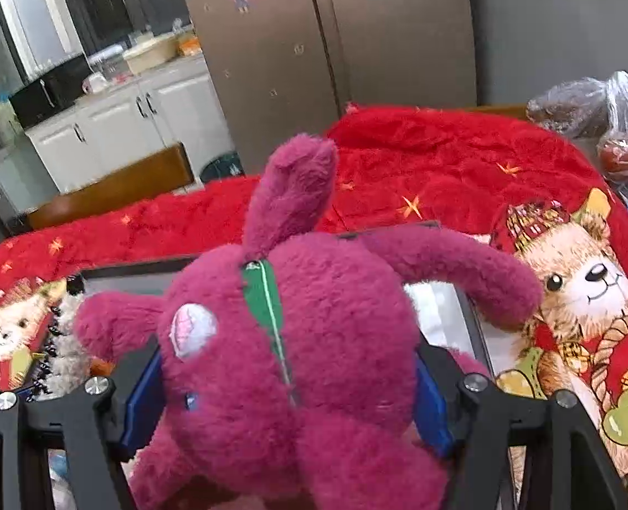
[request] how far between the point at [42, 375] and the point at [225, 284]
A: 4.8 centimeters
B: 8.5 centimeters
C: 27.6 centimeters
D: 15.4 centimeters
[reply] D
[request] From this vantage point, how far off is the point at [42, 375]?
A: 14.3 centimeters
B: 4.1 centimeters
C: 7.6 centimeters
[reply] A
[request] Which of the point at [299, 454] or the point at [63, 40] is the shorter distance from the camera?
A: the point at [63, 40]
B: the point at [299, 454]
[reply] B
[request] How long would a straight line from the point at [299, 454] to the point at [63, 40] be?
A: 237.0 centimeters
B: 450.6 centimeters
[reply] A
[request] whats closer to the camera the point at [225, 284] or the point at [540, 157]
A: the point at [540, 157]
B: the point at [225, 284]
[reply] B
